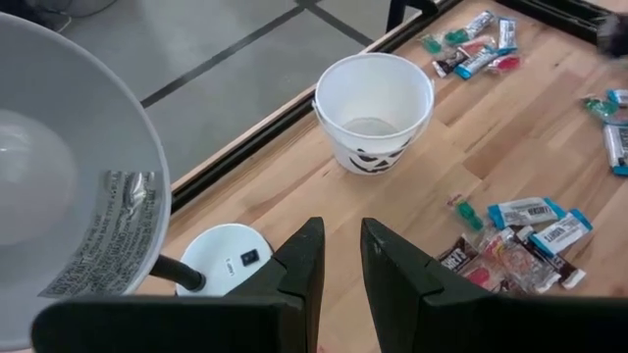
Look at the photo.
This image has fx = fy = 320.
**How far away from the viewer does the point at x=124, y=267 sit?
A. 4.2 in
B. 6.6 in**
B

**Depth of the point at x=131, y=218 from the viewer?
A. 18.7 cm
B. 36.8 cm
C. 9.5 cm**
A

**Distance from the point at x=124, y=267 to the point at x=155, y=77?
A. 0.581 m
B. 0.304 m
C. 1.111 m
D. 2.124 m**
D

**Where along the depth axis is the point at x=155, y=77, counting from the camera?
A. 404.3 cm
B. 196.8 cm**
B

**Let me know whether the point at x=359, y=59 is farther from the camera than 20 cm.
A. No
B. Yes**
B

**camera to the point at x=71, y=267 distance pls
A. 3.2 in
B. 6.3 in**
B

